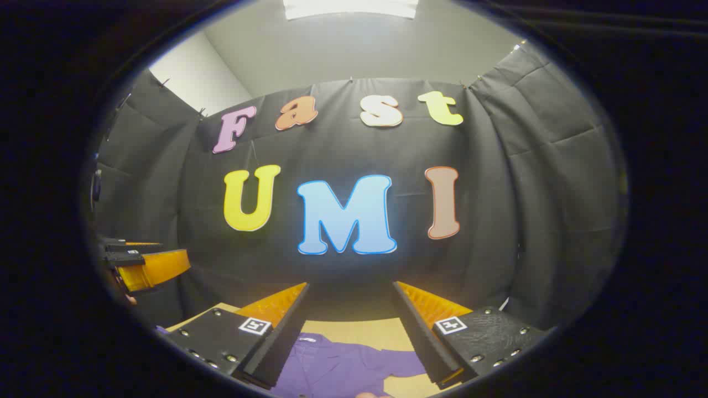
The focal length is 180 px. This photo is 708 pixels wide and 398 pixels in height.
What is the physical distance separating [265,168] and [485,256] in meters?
0.707

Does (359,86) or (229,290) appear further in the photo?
(229,290)

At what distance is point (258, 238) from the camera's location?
1.579 feet

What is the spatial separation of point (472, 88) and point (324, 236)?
694mm

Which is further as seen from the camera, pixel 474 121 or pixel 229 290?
pixel 229 290

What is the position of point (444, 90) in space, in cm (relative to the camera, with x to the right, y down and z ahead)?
(26.8, -38.5, 37.5)

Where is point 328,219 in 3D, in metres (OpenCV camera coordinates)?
(-0.067, 0.045, 0.446)

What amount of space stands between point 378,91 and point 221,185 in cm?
57.8

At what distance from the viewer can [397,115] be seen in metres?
0.413

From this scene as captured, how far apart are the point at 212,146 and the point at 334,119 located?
1.447 ft

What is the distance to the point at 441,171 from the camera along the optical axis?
1.448 feet

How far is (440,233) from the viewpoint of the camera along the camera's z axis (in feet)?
1.427

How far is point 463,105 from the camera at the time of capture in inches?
15.49

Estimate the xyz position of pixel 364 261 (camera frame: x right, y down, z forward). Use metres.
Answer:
(0.024, 0.169, 0.436)

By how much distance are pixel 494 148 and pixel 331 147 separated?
1.586 ft

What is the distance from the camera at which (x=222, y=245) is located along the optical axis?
1.659ft

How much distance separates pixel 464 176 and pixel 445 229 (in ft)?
0.585

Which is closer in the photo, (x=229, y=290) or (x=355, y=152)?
(x=355, y=152)

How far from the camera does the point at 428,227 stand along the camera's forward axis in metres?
0.441

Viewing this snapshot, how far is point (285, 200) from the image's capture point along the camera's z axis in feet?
1.510

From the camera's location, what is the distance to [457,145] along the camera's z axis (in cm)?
43.3
